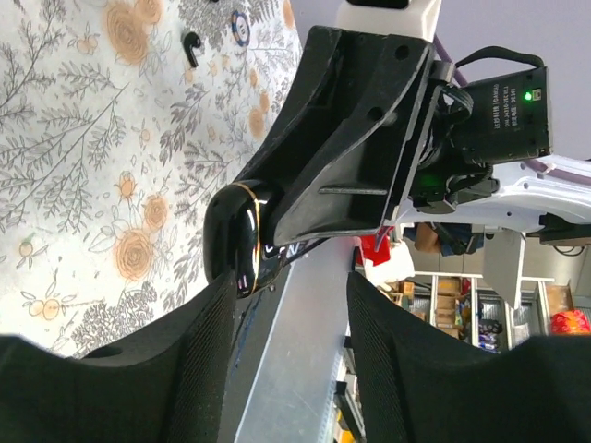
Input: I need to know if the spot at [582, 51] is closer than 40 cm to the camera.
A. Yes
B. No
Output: B
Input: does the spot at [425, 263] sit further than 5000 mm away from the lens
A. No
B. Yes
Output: A
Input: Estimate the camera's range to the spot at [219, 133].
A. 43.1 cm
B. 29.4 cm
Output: A
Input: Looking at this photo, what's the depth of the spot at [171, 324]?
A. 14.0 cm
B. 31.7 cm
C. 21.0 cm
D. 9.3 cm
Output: D
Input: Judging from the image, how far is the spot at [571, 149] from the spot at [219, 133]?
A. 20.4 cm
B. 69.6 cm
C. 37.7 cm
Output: B
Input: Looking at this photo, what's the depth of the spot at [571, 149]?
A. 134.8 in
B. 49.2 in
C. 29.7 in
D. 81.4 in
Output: C
